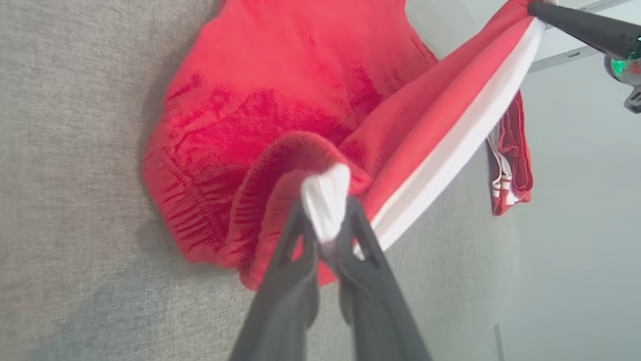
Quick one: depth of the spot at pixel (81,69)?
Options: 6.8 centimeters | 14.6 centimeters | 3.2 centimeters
14.6 centimeters
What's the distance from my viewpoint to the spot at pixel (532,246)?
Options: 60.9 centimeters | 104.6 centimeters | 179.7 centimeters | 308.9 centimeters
104.6 centimeters
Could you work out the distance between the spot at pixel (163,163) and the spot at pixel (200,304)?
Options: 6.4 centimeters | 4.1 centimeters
6.4 centimeters
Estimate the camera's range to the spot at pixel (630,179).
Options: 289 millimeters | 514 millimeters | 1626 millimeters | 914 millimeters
914 millimeters
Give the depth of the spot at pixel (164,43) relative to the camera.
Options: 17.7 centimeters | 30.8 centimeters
17.7 centimeters
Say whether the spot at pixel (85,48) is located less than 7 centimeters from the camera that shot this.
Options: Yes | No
No
